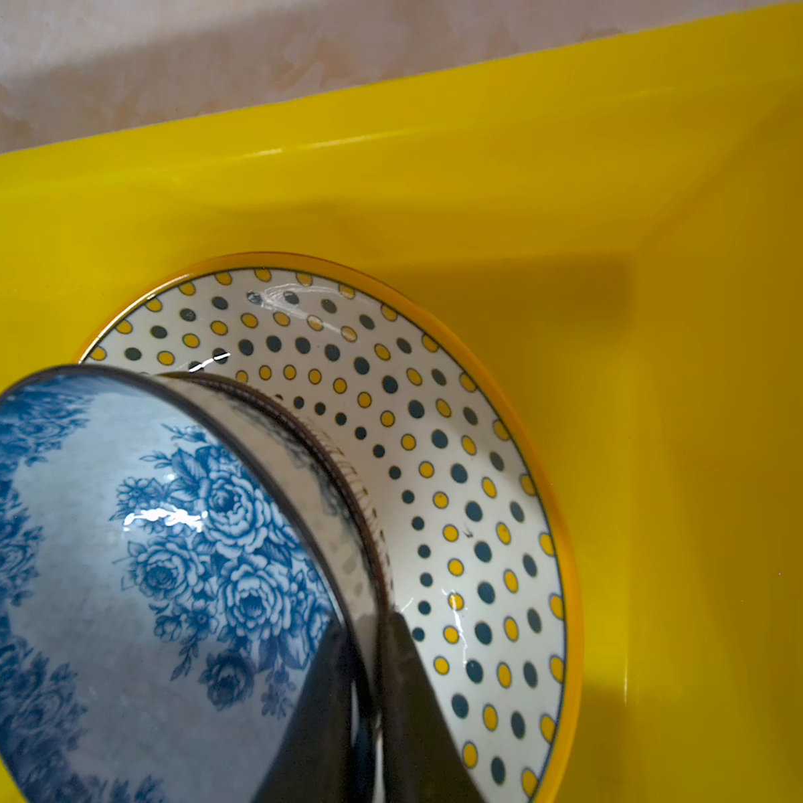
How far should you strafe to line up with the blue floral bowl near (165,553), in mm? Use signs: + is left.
+60
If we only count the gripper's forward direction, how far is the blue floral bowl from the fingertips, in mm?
43
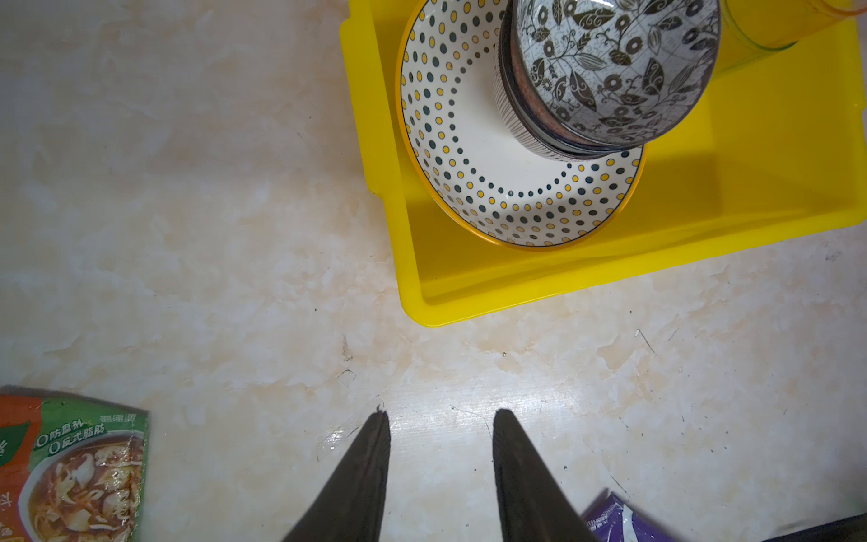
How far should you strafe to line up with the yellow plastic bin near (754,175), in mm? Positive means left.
-308
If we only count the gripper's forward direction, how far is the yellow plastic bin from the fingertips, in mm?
229
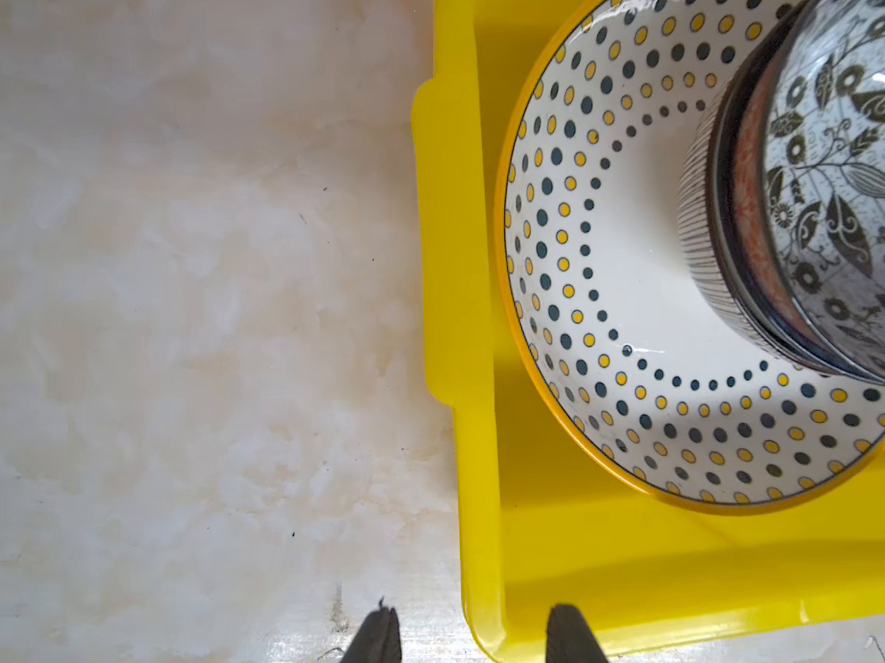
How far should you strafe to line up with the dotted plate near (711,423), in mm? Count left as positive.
-109
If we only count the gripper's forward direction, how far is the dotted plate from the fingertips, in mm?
128
